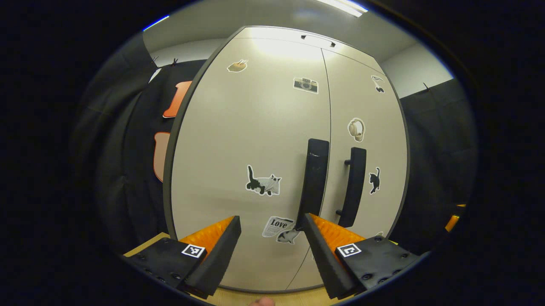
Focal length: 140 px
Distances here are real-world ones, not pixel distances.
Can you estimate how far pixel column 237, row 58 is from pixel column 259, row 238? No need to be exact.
419 mm

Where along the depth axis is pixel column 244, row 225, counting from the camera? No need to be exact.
189 mm

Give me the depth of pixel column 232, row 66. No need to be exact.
224 mm

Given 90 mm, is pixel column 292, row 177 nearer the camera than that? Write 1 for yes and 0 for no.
0

